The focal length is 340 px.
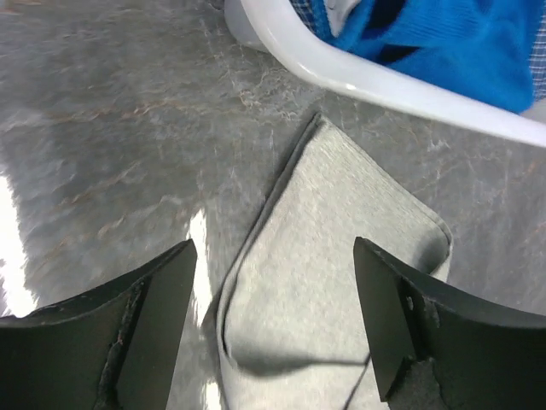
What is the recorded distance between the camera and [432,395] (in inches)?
3.02

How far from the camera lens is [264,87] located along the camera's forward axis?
0.704ft

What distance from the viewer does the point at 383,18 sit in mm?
132

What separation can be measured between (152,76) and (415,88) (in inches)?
5.25

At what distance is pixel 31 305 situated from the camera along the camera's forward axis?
169 millimetres

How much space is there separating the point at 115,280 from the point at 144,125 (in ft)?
0.359

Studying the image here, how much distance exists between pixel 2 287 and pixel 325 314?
0.704ft

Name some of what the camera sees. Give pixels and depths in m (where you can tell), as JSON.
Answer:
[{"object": "napkin", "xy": [341, 213], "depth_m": 0.268}, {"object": "blue cloth", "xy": [461, 43]}]

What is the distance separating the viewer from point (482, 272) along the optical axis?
408 millimetres

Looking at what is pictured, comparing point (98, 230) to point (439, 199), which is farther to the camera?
point (439, 199)

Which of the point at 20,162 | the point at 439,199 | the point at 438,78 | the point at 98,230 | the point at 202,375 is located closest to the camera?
the point at 20,162

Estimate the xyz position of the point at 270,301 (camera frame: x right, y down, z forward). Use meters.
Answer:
(-0.006, 0.070, 0.246)

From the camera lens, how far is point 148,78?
7.04 inches

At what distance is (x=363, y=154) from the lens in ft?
0.879

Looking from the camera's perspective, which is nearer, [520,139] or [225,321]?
[520,139]

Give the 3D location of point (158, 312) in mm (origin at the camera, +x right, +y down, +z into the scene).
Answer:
(-37, 33, 104)

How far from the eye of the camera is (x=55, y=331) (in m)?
0.057
